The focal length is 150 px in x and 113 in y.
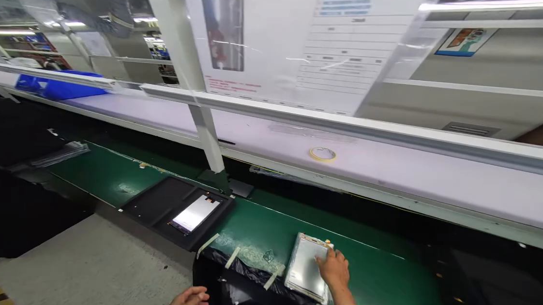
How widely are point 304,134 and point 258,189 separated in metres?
0.548

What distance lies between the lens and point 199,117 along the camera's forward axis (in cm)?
40.6

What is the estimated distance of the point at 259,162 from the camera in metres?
0.531

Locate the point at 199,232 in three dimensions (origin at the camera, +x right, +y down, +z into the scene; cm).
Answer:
(-30.6, 44.4, 59.0)

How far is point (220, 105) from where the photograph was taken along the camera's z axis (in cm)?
31.3

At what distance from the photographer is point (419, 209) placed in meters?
0.421

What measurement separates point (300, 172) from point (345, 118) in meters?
0.291

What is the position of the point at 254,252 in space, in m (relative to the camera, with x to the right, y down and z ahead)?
(-0.076, 0.572, 0.625)

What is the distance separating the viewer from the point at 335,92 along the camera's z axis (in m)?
0.244

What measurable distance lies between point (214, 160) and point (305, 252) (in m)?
0.635

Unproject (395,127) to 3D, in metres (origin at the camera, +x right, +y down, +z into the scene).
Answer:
(0.180, -0.048, 0.238)

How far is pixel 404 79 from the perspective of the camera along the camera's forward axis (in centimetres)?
71.4

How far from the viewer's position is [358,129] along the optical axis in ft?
0.815

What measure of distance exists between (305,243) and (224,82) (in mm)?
821

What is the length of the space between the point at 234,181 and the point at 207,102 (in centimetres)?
77.8

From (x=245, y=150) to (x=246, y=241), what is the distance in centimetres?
56.6

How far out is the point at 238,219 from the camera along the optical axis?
0.760m

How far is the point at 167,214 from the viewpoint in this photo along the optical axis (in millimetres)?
648
